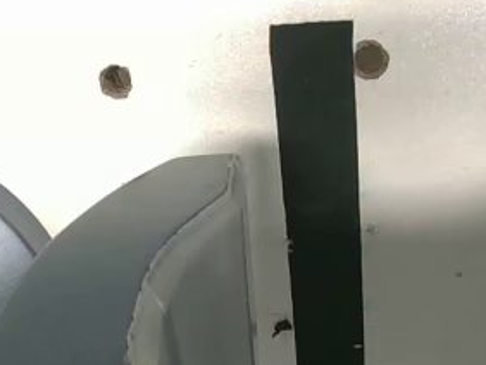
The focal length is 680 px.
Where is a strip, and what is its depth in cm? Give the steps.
Position in the image: (319, 224)
Edge pixels: (286, 225), (358, 222)
Apparent size = √((358 - 286)² + (225 - 222)²) = 72 px
Physical size ≈ 1.9 cm
Distance = focal length · physical size / apparent size = 680 · 1.9 / 72 = 17.9 cm
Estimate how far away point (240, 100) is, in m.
0.171
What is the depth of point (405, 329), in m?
0.192
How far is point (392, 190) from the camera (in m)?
0.176
